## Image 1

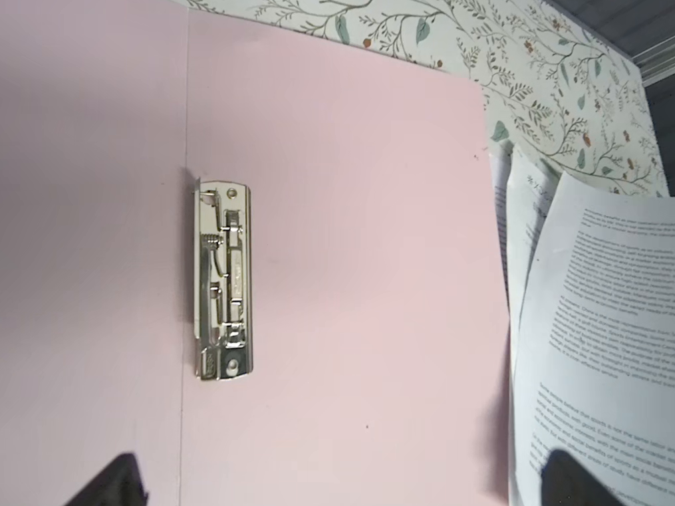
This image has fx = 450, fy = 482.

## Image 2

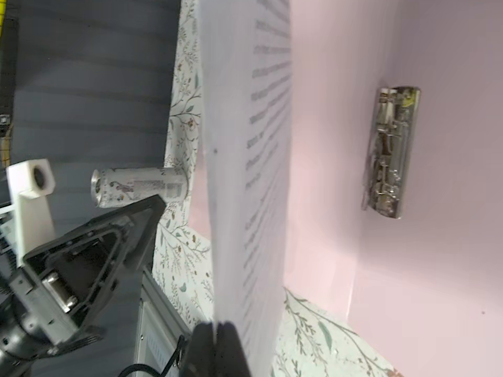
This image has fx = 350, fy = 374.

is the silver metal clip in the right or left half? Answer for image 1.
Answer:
left
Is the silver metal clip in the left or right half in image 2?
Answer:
right
